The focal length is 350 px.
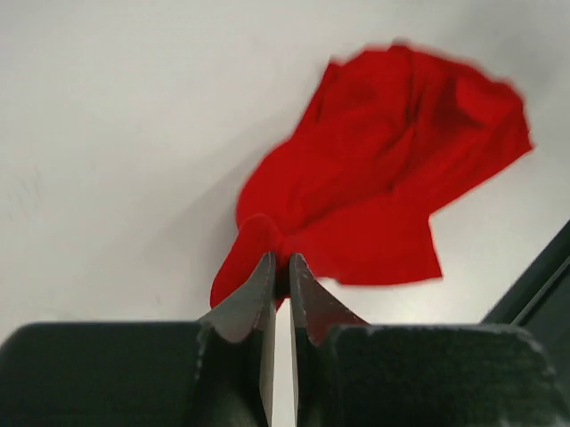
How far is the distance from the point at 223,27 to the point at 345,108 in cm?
19.2

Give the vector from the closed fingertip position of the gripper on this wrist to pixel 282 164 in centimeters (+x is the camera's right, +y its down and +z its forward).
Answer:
(-0.3, -7.8, 24.1)

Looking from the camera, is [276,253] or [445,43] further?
[445,43]

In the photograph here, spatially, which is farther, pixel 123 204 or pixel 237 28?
pixel 237 28

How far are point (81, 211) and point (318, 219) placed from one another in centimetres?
26.7

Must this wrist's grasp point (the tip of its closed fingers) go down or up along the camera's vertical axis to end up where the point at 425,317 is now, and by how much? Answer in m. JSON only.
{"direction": "down", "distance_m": 0.096}

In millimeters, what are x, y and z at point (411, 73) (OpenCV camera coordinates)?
(156, -183, 436)

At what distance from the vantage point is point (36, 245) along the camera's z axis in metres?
0.382

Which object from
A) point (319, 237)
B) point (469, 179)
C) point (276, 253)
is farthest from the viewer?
point (469, 179)

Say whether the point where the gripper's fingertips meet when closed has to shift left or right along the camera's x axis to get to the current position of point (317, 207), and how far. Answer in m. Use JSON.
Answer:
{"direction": "right", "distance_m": 0.035}

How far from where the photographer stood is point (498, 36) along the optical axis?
0.479 metres

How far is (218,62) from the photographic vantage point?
0.439 meters

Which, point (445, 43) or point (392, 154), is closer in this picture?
point (392, 154)

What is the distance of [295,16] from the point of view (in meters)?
0.460

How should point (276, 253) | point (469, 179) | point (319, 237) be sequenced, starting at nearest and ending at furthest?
point (276, 253) → point (319, 237) → point (469, 179)

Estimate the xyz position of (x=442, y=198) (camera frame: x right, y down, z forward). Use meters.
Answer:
(0.187, -0.025, 0.421)

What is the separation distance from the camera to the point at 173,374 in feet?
0.101

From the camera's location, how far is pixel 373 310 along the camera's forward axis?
0.397 metres

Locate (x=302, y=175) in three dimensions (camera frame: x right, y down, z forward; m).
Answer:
(0.017, -0.048, 0.388)

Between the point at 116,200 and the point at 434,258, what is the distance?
0.374 meters

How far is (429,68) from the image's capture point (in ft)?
1.438

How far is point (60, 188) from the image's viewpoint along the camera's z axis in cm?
39.5

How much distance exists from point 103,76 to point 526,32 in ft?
1.870

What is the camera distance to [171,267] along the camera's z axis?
0.389 metres

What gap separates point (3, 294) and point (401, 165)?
465 mm

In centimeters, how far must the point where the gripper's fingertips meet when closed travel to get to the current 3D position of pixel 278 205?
23.6

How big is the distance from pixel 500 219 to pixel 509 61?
22.4 centimetres
